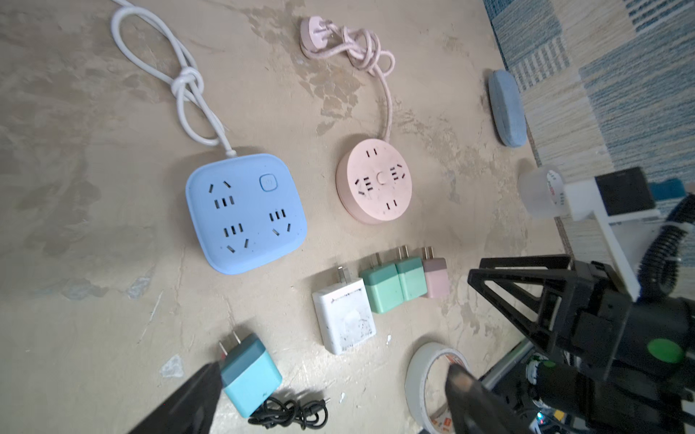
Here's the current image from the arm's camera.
1. Counting objects from the left edge of the photo, would the blue square power strip located at (242, 196) be counted before the teal plug located at (409, 266)? Return JSON.
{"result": "yes"}
2. To push the blue square power strip located at (242, 196) off the farther of the photo's left and right edges, which side of it do I poke, right or left? Return JSON.
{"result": "left"}
